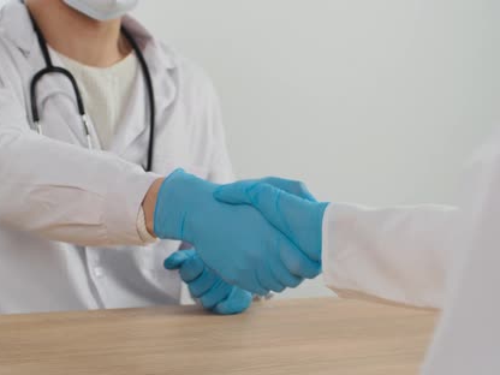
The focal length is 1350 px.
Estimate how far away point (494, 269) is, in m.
1.075
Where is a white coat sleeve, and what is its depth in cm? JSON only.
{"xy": [11, 150], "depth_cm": 191.0}
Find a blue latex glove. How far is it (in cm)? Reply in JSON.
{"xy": [230, 236], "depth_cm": 173.6}
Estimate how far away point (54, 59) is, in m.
2.291
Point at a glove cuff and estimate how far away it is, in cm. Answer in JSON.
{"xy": [178, 204], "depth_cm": 179.5}
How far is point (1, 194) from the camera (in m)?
1.923
